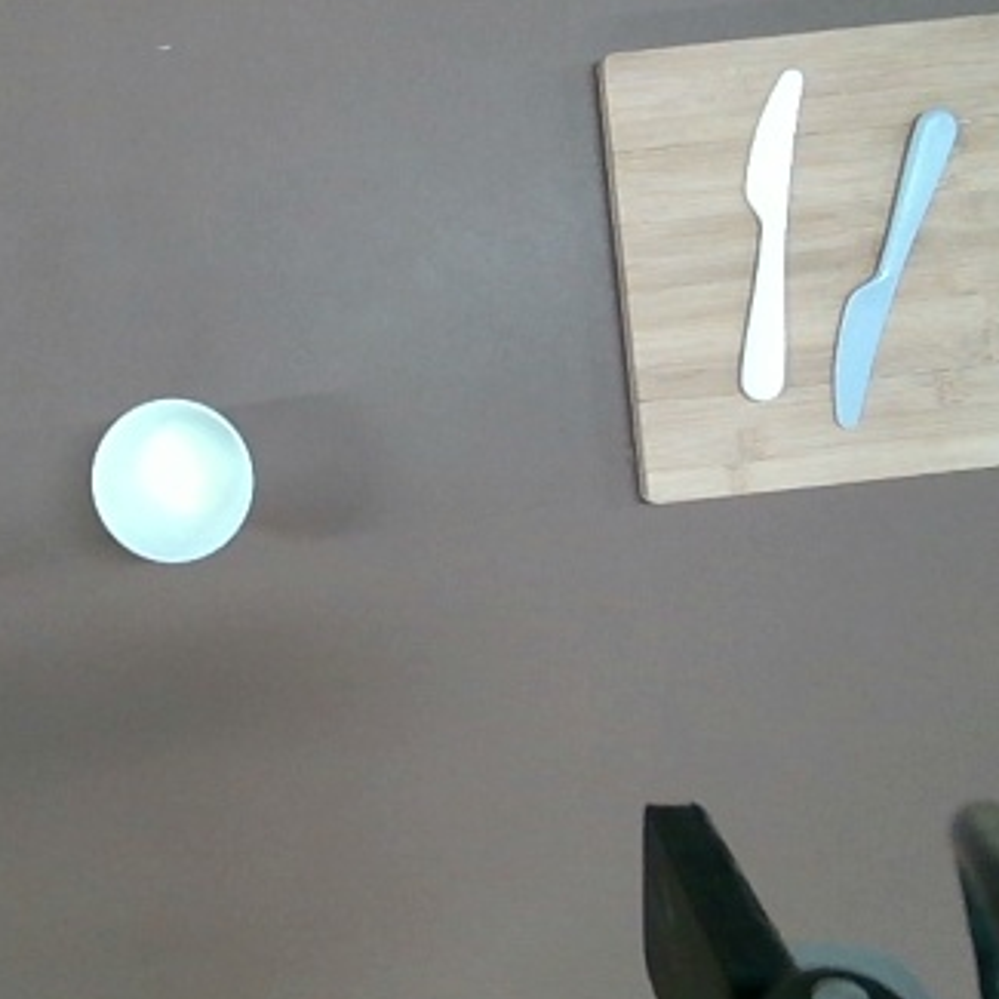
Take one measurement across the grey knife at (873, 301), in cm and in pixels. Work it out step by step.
Physical size ≈ 16.5 cm
Opposite edges: (836, 412), (938, 112)
Apparent size = √((938 − 836)² + (412 − 112)²) = 317 px
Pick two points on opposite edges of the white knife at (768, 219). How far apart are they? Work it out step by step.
Physical size ≈ 16.5 cm
Opposite edges: (758, 401), (776, 85)
Apparent size = √((776 − 758)² + (401 − 85)²) = 317 px
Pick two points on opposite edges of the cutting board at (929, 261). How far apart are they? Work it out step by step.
Physical size ≈ 23.4 cm
Opposite edges: (905, 25), (951, 469)
Apparent size = √((951 − 905)² + (469 − 25)²) = 446 px
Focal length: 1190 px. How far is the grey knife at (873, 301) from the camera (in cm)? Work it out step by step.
Distance = focal length × physical size ÷ apparent size = 1190 × 16.5 ÷ 317 = 61.9 cm
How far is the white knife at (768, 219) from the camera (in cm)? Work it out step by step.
Distance = focal length × physical size ÷ apparent size = 1190 × 16.5 ÷ 317 = 61.9 cm
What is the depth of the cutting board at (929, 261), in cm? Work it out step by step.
Distance = focal length × physical size ÷ apparent size = 1190 × 23.4 ÷ 446 = 62.4 cm
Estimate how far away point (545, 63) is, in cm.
63.3
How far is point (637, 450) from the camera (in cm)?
63.6
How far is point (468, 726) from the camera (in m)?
0.642
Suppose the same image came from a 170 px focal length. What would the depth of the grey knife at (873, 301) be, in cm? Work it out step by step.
Distance = focal length × physical size ÷ apparent size = 170 × 16.5 ÷ 317 = 8.8 cm
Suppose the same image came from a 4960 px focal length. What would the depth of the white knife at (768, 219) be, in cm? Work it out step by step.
Distance = focal length × physical size ÷ apparent size = 4960 × 16.5 ÷ 317 = 258.2 cm
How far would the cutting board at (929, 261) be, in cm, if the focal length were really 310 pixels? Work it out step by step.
Distance = focal length × physical size ÷ apparent size = 310 × 23.4 ÷ 446 = 16.3 cm
